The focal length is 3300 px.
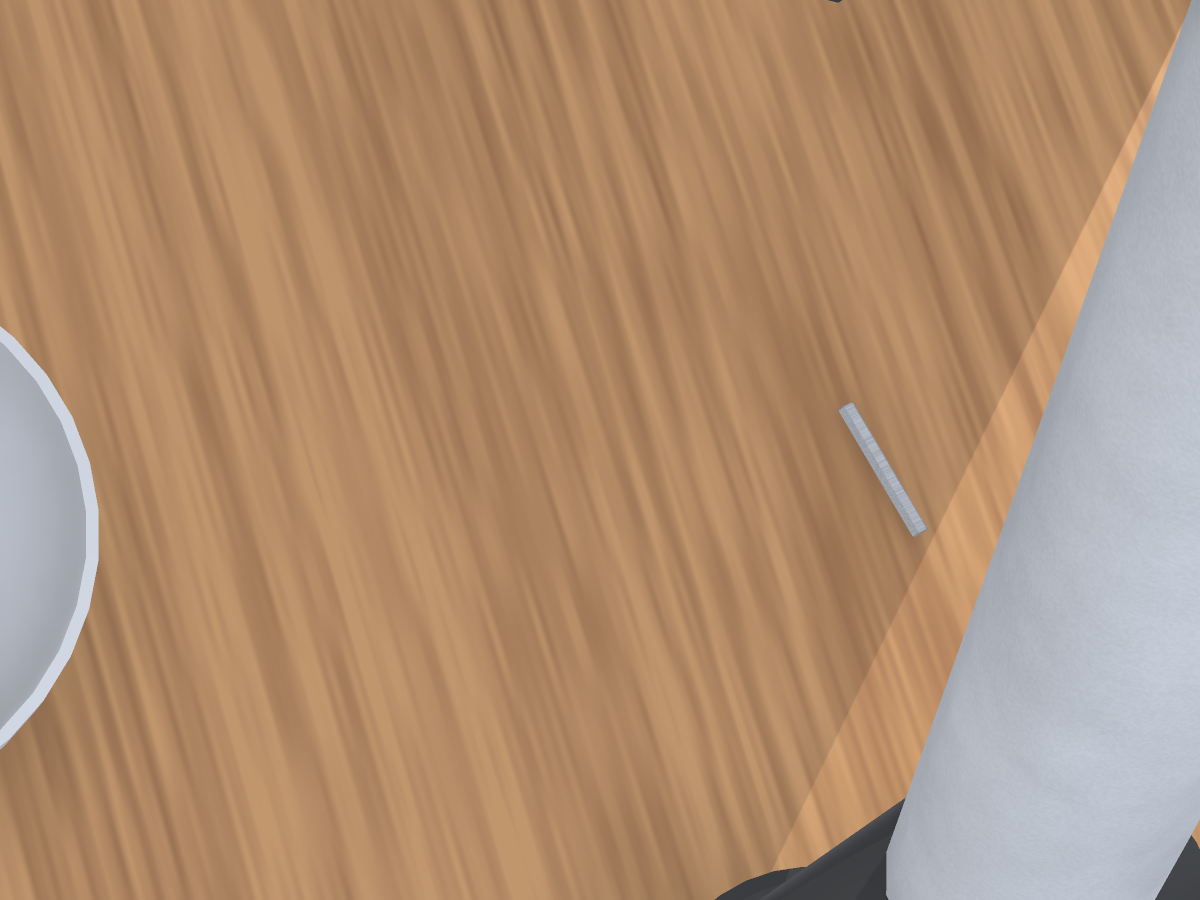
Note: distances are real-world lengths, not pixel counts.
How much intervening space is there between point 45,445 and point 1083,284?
29.8 cm

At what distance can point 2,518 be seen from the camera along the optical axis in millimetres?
823

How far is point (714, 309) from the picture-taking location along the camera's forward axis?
2.948 ft

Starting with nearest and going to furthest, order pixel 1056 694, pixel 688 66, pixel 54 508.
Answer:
1. pixel 1056 694
2. pixel 54 508
3. pixel 688 66

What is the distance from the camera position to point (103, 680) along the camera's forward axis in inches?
32.82

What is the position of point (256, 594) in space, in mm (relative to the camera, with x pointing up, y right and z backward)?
(-37, -88, -848)

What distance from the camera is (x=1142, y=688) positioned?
1.690 ft

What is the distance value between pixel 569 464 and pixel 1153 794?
1.130 feet

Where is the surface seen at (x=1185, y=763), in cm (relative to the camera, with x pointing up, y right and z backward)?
(-5.1, 9.6, -54.1)

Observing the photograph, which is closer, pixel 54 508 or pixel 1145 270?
pixel 1145 270

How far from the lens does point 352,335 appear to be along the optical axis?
2.875ft

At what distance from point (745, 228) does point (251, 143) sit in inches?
5.39

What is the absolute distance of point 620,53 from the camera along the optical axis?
36.16 inches

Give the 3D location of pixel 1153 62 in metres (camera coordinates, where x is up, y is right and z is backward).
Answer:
(0.111, 0.159, -0.950)

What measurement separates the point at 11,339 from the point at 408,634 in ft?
0.431

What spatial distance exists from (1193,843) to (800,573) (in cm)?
23.3

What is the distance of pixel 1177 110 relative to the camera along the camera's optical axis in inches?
16.36

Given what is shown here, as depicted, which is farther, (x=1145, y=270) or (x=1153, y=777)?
(x=1153, y=777)

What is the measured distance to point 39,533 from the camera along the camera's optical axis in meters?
0.814

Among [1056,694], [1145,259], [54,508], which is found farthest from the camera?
[54,508]

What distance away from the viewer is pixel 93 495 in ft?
2.583

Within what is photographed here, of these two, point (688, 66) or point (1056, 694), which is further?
point (688, 66)

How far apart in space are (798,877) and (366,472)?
23.3 centimetres
